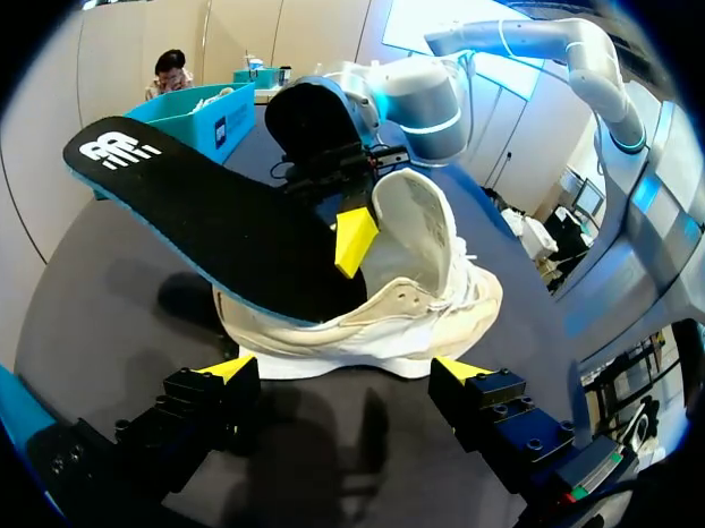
**Question:** Can you tell me which is farther away, the spot at pixel column 313, row 313 or the spot at pixel column 376, row 365?
**Answer:** spot at pixel column 376, row 365

**Question:** In this picture, how far from the camera is the spot at pixel column 202, row 303? I need it in inches. Digits only.
**Answer:** 8.5

**Question:** What is the depth value of the spot at pixel column 517, row 188? I need it in inches. Digits only.
**Answer:** 84.3

**Question:** The spot at pixel column 159, row 271 is how far from the camera? I need it in inches. Digits only.
**Answer:** 8.8

